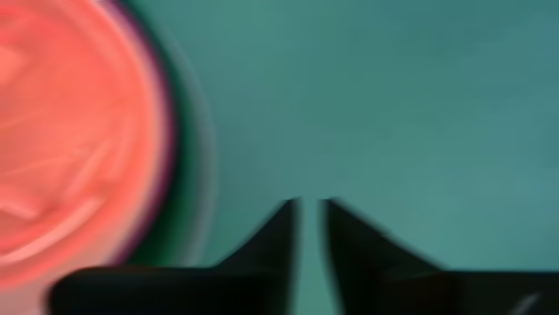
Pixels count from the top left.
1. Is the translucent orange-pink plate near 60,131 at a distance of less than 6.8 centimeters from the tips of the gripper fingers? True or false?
False
